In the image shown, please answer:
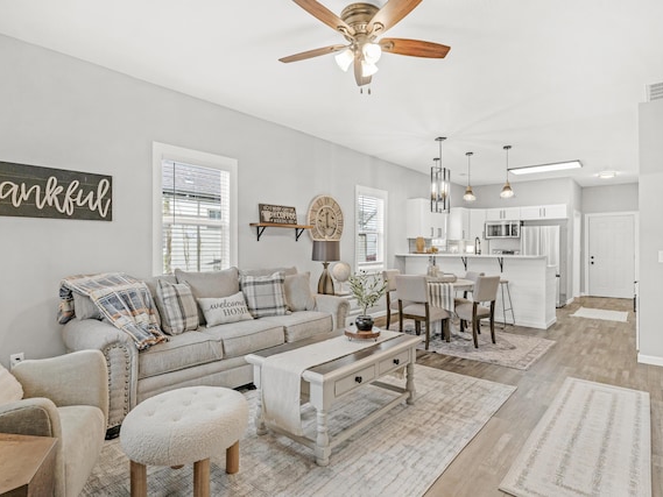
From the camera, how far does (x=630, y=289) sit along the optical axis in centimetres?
869

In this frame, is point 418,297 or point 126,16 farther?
point 418,297

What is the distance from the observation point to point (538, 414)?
2.82m

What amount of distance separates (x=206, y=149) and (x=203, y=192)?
0.46 metres

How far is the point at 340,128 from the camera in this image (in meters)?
4.94

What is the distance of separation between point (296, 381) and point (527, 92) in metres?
3.47

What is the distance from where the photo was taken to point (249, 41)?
9.38 ft

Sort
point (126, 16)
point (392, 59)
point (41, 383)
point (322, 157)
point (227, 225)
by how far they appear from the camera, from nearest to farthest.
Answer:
1. point (41, 383)
2. point (126, 16)
3. point (392, 59)
4. point (227, 225)
5. point (322, 157)

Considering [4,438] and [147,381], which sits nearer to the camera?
[4,438]

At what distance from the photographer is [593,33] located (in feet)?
8.80

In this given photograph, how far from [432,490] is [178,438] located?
4.24 ft

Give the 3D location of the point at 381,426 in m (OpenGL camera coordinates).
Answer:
(0.34, -1.23, -2.62)

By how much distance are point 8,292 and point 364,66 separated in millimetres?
3023

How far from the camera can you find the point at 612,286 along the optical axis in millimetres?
8937

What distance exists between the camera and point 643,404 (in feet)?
9.77

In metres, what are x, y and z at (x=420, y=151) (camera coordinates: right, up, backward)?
(1.41, 1.54, -6.08)

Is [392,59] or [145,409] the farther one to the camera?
[392,59]

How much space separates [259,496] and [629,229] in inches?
396

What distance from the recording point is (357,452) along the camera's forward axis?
2304mm

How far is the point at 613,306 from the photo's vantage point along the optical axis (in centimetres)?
768

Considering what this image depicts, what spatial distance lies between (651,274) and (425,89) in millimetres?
2981

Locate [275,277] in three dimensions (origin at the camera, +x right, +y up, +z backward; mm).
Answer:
(-589, -307, -4005)

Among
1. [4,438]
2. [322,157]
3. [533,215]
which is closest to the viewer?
[4,438]
